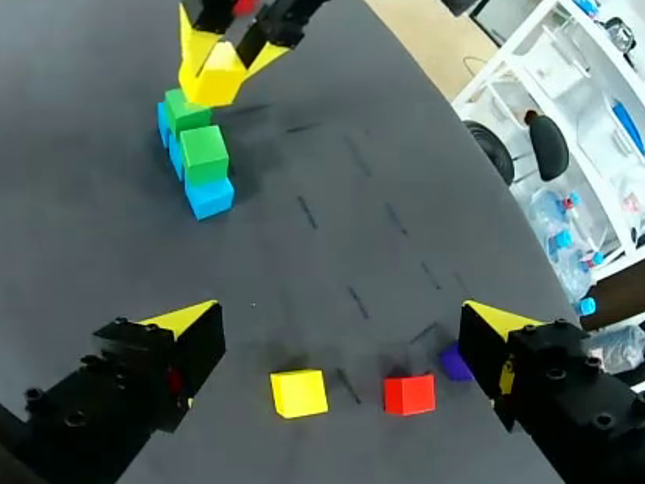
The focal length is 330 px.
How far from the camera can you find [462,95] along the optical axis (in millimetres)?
1410

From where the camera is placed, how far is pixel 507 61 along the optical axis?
1132 mm

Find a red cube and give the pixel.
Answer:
[411,392]

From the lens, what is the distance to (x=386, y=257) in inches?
11.85

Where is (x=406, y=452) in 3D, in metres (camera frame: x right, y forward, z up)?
(0.066, 0.236, -0.185)

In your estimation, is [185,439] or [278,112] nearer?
[185,439]

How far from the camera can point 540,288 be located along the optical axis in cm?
36.4

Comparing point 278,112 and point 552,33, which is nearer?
point 278,112

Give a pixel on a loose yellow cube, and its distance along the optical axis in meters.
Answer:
[299, 392], 0.202 meters

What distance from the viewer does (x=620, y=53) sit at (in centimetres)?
67.3

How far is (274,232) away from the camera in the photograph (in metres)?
0.273

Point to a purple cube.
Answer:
[456,363]

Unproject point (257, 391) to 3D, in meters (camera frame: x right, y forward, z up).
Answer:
(-0.049, 0.222, -0.111)

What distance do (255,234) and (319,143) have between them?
0.120 m

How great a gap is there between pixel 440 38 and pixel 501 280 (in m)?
2.354

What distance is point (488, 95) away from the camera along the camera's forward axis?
4.323 ft

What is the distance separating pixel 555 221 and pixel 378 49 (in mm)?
1025

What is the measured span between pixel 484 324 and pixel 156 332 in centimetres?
9.5

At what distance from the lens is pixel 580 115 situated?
109.9cm

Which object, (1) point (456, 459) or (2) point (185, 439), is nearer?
(2) point (185, 439)
